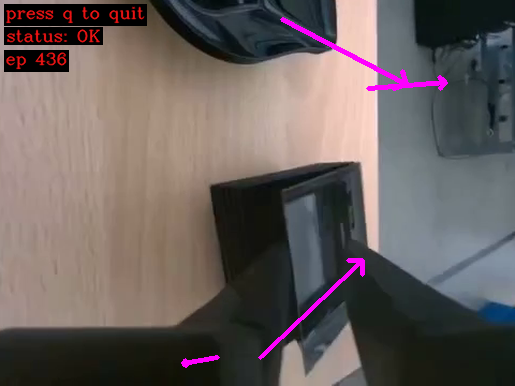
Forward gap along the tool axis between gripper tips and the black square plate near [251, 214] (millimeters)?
20 mm

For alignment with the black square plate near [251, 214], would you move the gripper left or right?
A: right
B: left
B

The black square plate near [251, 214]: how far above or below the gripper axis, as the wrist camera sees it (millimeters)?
up: 5 mm

